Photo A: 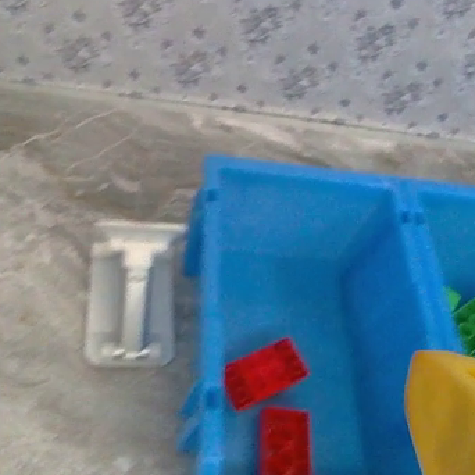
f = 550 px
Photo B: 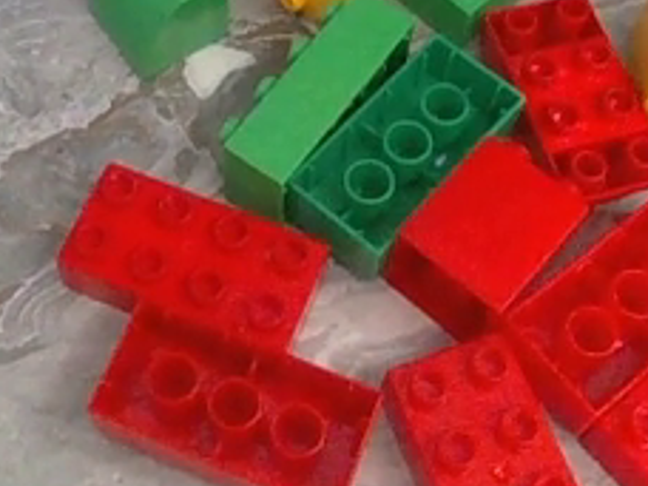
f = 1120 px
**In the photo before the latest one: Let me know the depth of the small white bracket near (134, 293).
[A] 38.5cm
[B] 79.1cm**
[A]

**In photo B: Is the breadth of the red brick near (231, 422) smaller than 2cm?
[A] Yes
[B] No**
[B]

